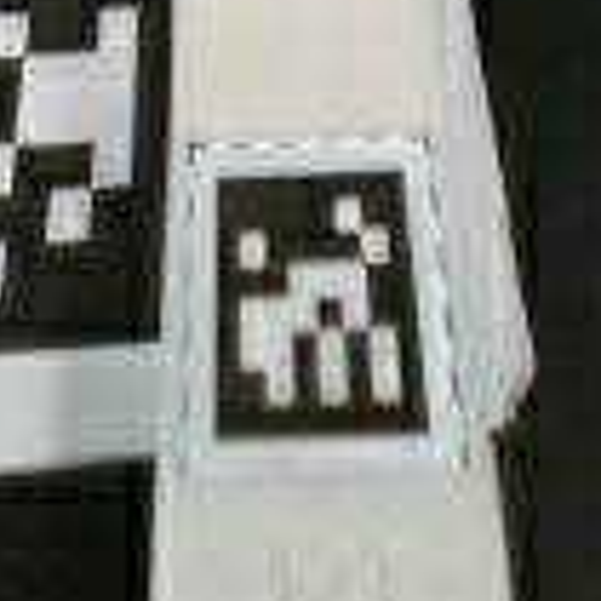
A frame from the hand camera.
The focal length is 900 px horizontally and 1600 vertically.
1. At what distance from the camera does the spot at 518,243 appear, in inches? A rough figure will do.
It's about 5 inches away.
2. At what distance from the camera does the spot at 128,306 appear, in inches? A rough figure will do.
It's about 5 inches away.
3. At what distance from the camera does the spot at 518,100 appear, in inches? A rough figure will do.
It's about 6 inches away.
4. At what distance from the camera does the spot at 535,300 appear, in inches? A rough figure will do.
It's about 5 inches away.
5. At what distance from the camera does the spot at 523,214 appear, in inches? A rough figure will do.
It's about 5 inches away.
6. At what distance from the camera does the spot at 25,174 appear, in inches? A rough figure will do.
It's about 6 inches away.
